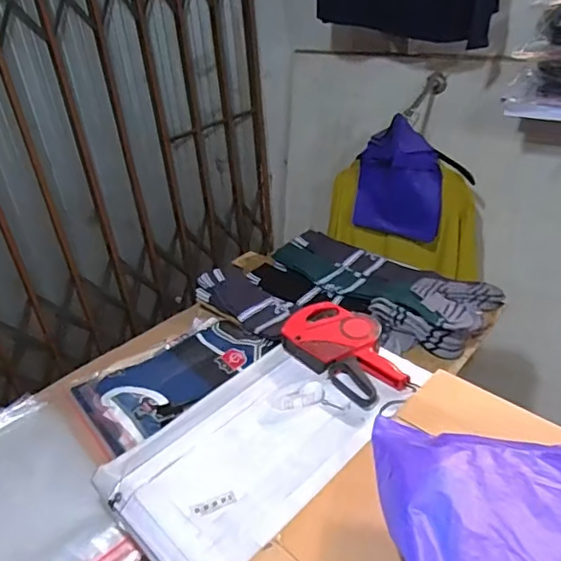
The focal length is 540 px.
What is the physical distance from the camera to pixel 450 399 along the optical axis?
2.641ft

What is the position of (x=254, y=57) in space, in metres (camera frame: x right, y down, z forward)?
(-0.100, -0.847, 2.055)

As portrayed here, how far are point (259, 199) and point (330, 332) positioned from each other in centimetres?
152.5

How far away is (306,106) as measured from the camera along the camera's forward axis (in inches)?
78.11

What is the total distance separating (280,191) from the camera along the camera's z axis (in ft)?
7.27

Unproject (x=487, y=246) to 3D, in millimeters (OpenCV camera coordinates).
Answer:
(678, -111, 1767)

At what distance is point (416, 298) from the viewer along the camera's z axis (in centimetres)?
114.0

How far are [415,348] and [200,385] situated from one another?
17.08 inches

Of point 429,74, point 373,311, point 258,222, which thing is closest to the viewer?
point 373,311

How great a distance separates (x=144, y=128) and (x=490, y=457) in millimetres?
1659

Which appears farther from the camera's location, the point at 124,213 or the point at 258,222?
the point at 258,222

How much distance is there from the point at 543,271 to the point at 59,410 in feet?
4.67

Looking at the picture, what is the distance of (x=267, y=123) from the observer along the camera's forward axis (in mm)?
2126

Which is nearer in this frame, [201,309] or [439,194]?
[201,309]

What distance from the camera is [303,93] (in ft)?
6.46

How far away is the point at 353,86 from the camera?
1.88 meters

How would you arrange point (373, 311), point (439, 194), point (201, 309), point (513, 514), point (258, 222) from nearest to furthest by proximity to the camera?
point (513, 514) < point (373, 311) < point (201, 309) < point (439, 194) < point (258, 222)

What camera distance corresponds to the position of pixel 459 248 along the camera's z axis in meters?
1.58

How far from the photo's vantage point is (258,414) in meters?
0.83

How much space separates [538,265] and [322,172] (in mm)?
829

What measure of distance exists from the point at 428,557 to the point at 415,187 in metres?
1.19

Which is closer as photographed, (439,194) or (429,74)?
(439,194)

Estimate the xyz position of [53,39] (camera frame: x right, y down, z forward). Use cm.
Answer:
(-68.1, -72.1, 161.8)
